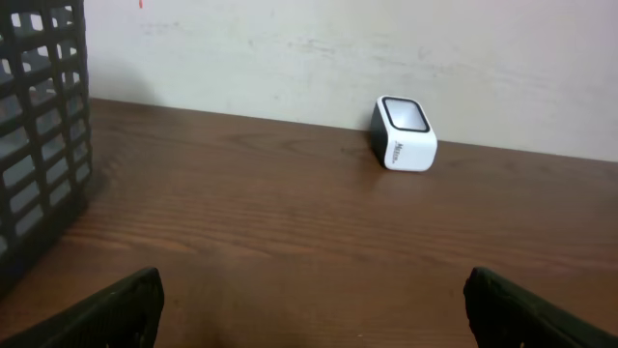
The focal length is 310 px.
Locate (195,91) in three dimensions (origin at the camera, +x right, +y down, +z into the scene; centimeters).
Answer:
(-21.0, -15.1, 56.8)

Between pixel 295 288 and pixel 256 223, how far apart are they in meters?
0.095

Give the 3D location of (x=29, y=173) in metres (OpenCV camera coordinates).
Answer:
(-0.205, -0.001, 0.226)

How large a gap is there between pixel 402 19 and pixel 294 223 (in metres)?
0.402

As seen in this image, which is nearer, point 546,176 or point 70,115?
point 70,115

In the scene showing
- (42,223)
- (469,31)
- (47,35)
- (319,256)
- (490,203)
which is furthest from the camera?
(469,31)

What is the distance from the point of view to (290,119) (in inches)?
24.08

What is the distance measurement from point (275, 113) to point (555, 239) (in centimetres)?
48.7

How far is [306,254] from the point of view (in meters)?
0.330

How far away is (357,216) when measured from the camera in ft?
1.308

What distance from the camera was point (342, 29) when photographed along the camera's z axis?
53.4cm

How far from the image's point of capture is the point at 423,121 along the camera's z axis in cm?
52.7

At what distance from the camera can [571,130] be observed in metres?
0.676

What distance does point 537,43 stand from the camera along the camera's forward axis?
0.572 meters

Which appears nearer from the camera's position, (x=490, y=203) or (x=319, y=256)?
(x=319, y=256)

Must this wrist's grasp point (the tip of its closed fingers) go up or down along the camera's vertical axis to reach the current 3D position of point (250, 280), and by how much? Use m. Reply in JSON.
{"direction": "down", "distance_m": 0.065}

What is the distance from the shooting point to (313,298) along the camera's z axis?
0.287m

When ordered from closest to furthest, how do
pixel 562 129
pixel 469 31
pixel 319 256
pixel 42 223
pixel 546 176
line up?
pixel 42 223
pixel 319 256
pixel 469 31
pixel 546 176
pixel 562 129

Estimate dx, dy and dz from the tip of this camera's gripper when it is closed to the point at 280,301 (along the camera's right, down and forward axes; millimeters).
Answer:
(-26, 79, 183)

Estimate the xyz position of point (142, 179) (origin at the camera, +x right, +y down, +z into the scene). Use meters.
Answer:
(-0.210, 0.006, 0.389)

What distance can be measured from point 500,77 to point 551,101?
0.138 m

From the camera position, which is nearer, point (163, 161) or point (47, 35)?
point (47, 35)

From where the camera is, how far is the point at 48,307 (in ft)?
0.781

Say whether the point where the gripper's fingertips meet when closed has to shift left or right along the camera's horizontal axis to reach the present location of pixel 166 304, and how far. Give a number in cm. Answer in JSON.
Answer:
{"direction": "left", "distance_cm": 11.8}

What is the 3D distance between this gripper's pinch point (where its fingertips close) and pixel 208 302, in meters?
0.205

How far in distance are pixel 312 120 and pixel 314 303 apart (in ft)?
1.318

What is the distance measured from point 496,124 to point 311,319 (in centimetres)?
59.5
